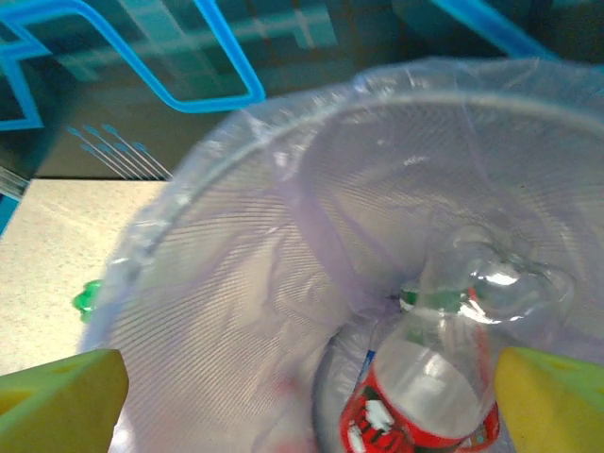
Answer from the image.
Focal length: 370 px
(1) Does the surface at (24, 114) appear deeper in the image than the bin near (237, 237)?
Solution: Yes.
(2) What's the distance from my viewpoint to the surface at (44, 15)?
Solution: Approximately 34.1 centimetres.
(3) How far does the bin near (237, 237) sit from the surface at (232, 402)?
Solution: Approximately 12.2 centimetres.
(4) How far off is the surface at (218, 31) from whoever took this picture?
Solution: Approximately 31.6 centimetres.
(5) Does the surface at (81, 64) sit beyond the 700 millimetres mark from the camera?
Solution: No.
